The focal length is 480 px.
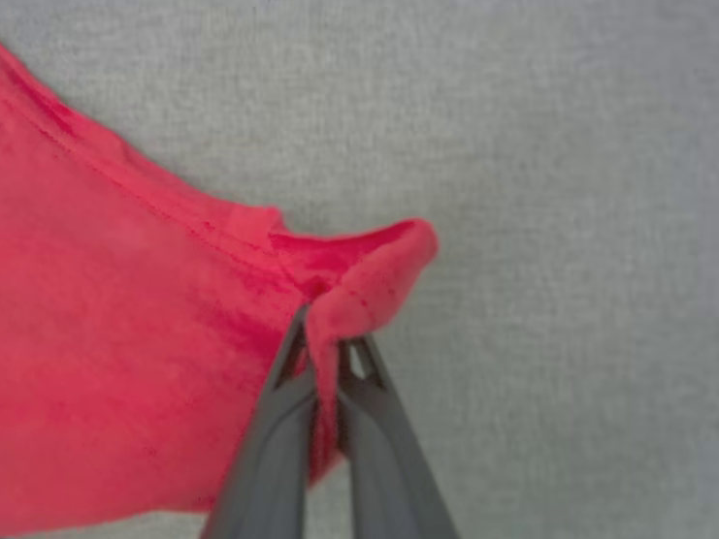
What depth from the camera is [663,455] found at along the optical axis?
0.565ft

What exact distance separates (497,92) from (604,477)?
146 mm

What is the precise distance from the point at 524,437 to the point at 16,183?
0.21 meters

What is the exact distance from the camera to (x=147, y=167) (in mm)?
173

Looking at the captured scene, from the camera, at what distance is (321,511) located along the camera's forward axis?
0.531 ft

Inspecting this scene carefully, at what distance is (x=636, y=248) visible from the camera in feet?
0.59

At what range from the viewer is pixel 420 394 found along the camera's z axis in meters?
0.17

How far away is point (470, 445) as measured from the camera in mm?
167

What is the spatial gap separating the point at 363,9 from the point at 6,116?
0.15 metres

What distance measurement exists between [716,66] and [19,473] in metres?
0.31

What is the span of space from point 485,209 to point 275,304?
0.275ft

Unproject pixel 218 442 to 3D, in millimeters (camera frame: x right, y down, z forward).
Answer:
(-49, 61, 161)

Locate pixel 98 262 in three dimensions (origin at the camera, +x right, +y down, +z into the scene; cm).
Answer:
(-9.5, -0.3, 16.5)

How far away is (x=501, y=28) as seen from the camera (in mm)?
191

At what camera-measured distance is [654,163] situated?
7.34 inches

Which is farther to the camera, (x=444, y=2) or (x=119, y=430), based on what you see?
(x=444, y=2)

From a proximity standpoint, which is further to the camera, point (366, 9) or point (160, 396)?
point (366, 9)

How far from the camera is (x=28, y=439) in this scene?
156 millimetres

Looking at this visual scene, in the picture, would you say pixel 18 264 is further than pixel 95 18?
No

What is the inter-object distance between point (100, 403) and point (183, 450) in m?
0.03

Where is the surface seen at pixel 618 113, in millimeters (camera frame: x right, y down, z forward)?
(98, -59, 188)
